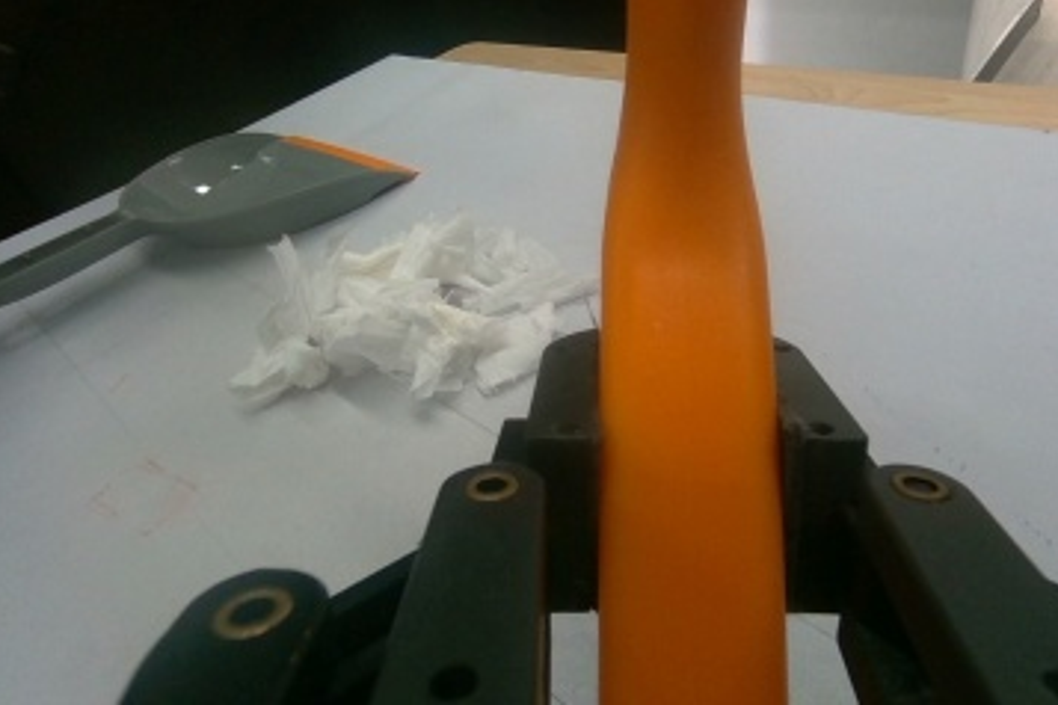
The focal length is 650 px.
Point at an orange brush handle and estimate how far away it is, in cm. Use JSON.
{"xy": [691, 590], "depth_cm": 7.2}
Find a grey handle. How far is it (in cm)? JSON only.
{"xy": [37, 268], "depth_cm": 38.1}
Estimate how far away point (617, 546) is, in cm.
7.5
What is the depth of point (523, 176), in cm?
40.7
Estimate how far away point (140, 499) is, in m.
0.26
